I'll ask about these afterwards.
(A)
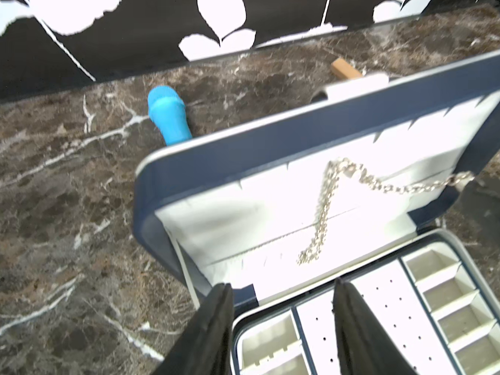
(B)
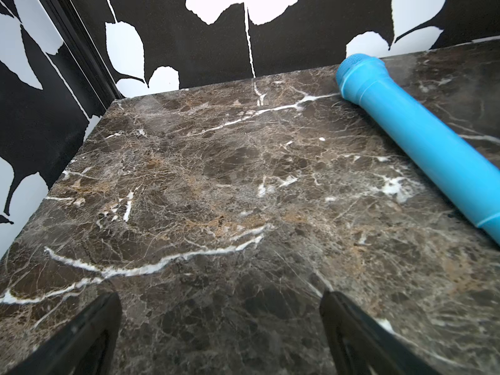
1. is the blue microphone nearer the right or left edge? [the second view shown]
right
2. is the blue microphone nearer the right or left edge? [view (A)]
left
